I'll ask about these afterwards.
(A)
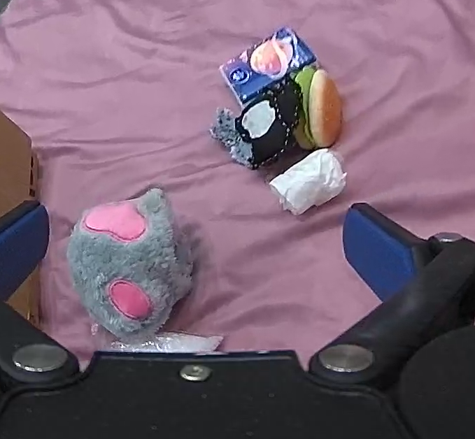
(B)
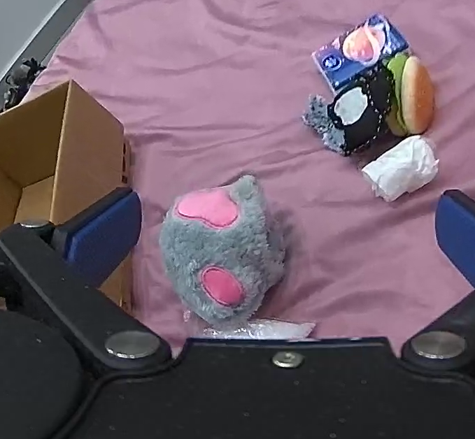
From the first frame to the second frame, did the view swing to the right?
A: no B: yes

A

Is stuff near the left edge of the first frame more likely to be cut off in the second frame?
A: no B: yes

A

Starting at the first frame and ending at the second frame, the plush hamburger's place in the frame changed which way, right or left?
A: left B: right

B

